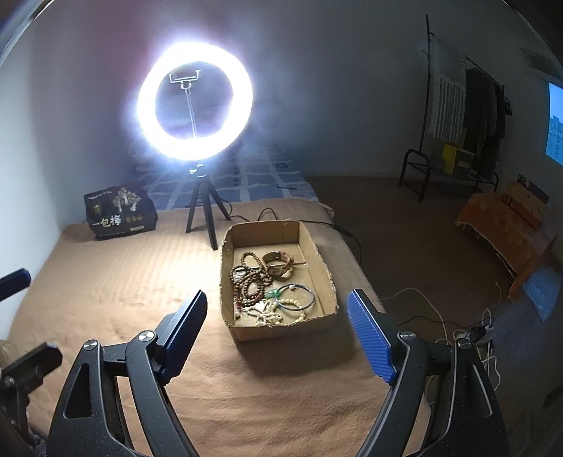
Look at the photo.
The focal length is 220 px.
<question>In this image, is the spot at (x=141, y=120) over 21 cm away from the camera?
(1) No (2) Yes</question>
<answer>(2)</answer>
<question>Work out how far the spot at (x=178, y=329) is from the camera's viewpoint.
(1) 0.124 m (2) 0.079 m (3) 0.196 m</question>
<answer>(2)</answer>
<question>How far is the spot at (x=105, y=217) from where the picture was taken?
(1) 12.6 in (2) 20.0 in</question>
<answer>(2)</answer>
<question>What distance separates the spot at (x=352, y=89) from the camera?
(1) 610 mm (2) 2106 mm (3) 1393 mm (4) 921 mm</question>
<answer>(3)</answer>
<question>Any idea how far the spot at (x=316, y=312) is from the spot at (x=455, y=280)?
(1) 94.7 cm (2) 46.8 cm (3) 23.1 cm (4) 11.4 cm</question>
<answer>(1)</answer>
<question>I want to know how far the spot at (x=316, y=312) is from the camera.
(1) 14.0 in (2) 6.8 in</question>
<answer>(1)</answer>
